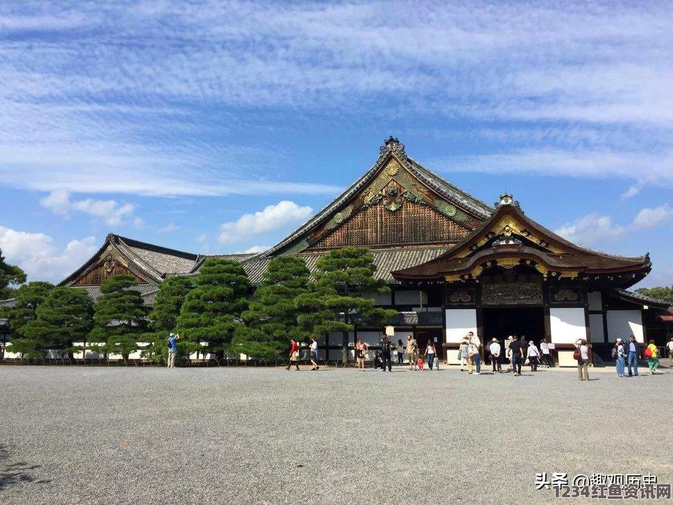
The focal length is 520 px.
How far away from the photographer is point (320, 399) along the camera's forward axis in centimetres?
1310

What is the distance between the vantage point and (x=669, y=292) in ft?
232

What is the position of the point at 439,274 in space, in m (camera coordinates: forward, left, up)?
(25.53, -5.03, -1.05)

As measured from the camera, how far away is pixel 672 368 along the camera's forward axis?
2523 cm

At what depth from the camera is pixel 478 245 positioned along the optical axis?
26.1m

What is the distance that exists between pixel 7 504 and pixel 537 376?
57.7 feet

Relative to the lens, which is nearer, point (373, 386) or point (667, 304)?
point (373, 386)

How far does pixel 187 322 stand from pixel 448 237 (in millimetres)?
15685

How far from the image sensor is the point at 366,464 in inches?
283

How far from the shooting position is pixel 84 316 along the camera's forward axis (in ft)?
103

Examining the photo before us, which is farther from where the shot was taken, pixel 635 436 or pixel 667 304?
pixel 667 304

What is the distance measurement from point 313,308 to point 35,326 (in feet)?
55.6

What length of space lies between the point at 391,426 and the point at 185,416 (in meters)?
4.34

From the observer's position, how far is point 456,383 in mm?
16875

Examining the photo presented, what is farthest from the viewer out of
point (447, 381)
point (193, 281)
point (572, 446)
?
point (193, 281)

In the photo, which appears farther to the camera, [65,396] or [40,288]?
[40,288]

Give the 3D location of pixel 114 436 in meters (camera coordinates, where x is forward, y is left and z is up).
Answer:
(8.95, 3.80, -3.15)

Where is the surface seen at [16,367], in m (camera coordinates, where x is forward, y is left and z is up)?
(28.62, 17.53, -6.31)

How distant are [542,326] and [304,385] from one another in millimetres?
22429

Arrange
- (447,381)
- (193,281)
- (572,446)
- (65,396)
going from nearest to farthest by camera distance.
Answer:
(572,446) < (65,396) < (447,381) < (193,281)

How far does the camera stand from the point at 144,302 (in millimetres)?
35125

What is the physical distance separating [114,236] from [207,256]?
8.51 metres

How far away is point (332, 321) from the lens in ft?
81.6
